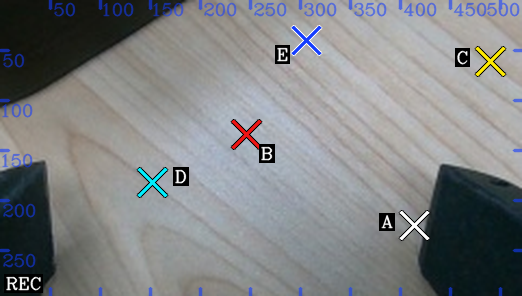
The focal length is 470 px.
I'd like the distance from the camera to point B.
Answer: 0.116 meters.
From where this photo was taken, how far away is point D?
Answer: 0.107 meters.
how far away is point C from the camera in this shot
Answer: 0.138 meters.
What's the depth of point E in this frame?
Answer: 0.134 meters.
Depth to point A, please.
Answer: 0.110 meters.
